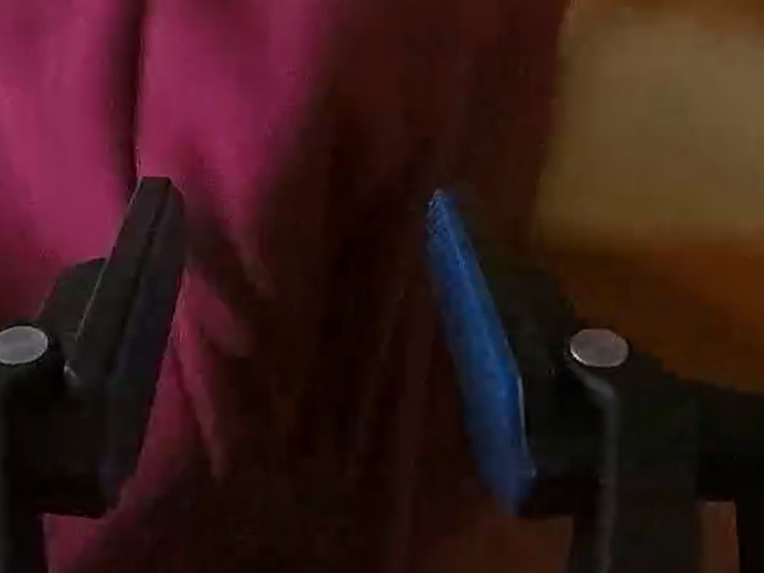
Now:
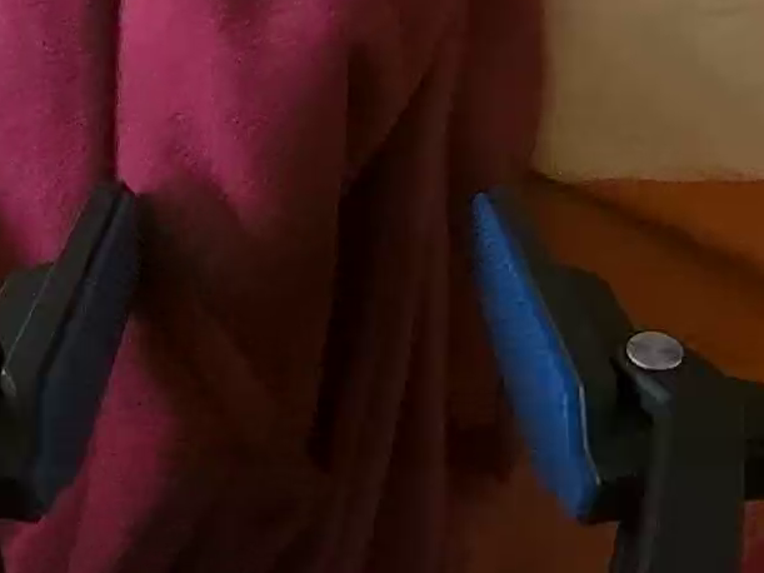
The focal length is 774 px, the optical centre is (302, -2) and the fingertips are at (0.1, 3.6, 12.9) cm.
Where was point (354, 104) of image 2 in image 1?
[343, 154]
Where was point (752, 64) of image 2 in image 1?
out of view
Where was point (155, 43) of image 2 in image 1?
[173, 92]
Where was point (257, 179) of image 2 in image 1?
[254, 215]
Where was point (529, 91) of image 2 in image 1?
[533, 153]
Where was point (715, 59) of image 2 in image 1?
[733, 119]
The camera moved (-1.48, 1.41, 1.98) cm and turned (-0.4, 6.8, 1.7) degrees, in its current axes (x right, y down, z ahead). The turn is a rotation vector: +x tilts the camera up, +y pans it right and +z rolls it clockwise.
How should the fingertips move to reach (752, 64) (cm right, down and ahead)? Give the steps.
Same point in image 1: out of view, so can't triangulate
Depth by eye ≈ 18.2 cm
Right of the camera ≈ 12.1 cm
Down from the camera ≈ 1.8 cm
From the fingertips = (right, down, depth) − fingertips = (12.1, 1.8, 18.2) − (0.1, 3.6, 12.9) = (12.0, -1.8, 5.3) cm
Between the fingers? no
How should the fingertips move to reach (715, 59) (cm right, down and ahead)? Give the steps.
Same point in image 1: (733, 119)
Lens distortion: large, but it has little effect on this depth
Without the rotation = (733, 119) rotated by (0.4, -6.8, -1.7) degrees = (622, 96)
Parallax in x = 622 − 715 = -93 px
Pixels from centre = 622 − 302 = 320 px
Depth = (focal length × move right − pixels from centre × move ahead) / parallax = (774 × (-1.48) − 320 × 1.98) / (-93) = (-1145.52 − 633.6) / (-93) = -1779.12 / (-93) = 19.1 cm
Right of the camera ≈ 11.4 cm
Down from the camera ≈ 1.7 cm
From the fingertips = (right, down, depth) − fingertips = (11.4, 1.7, 19.1) − (0.1, 3.6, 12.9) = (11.3, -1.9, 6.2) cm
Between the fingers? no
